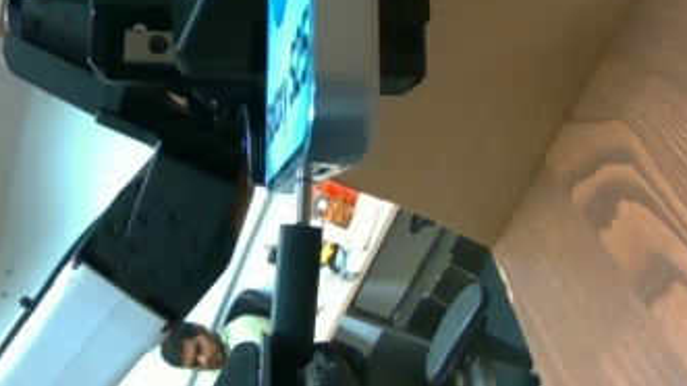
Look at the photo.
[request] Is the point at <5, 285> less than 5.1 meters away from where the picture was taken? Answer yes or no.
[reply] yes
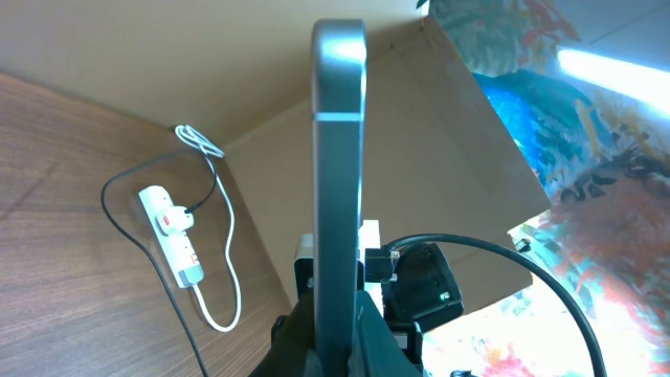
[request] Is the point at <402, 181> less than 2 meters away from where the picture was taken? Answer yes or no.
[reply] yes
